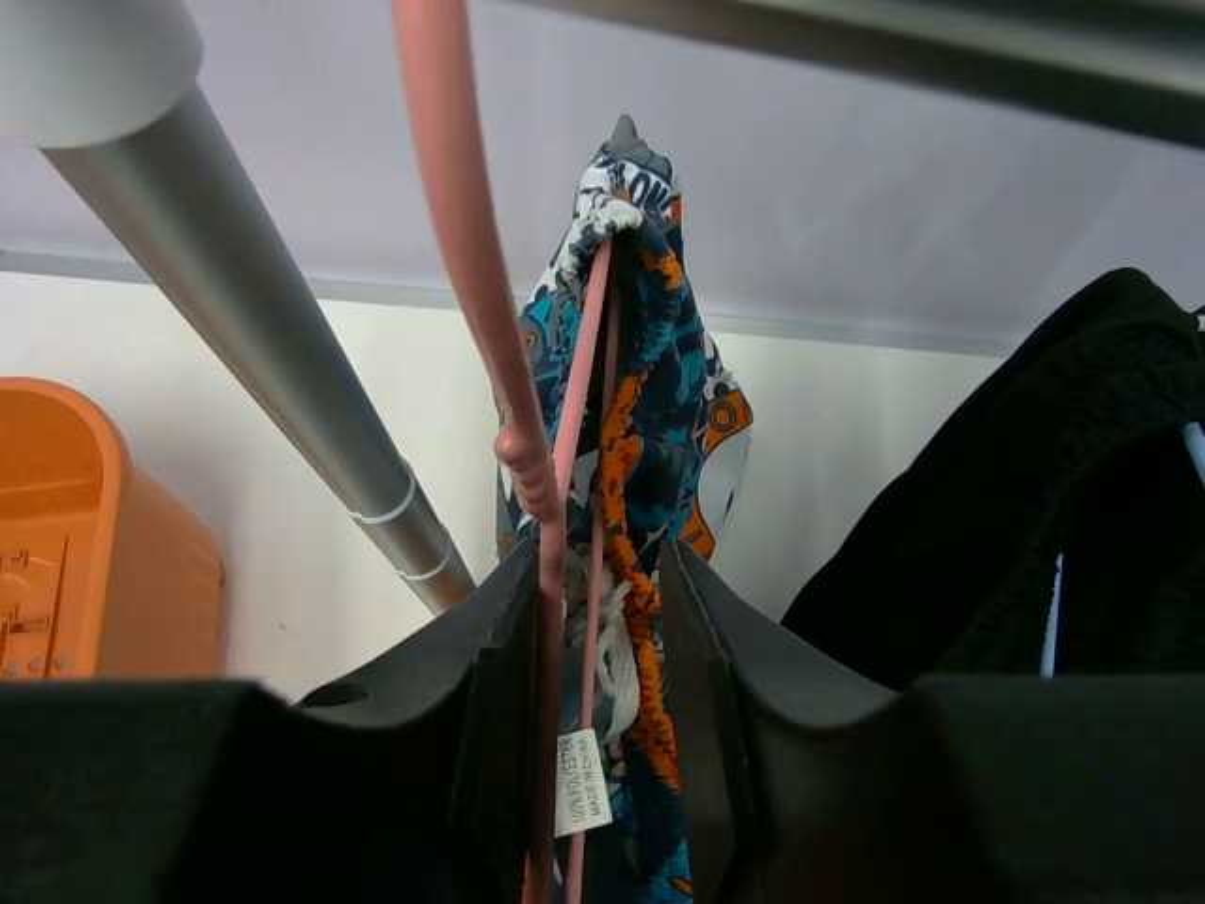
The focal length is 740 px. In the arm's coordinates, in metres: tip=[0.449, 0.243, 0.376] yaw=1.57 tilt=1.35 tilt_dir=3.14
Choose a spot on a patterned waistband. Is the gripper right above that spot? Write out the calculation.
Patterned waistband: pixel (631, 339)
Where the gripper would land: (603, 574)
Error right in the image ≈ 0.008 m
Error up in the image ≈ 0.048 m
Image right, in the arm's axes = (cos(yaw), sin(yaw)) = (cos(1.57), sin(1.57)) = (0.001, 1.000)
Image up, in the arm's axes = (-sin(yaw), cos(yaw)) = (-1.000, 0.001)
Move = error right × image right + error up × image up = 0.008 × (0.001, 1.000) + 0.048 × (-1.000, 0.001) = (-0.048, 0.008) m
New position = tip + move = (0.449, 0.243) + (-0.048, 0.008) = (0.401, 0.251) m
Length of the move = √((-0.048)² + 0.008²) = 0.049 m
Lined up (within 0.02 m)? 0.049 ≥ 0.02, so no
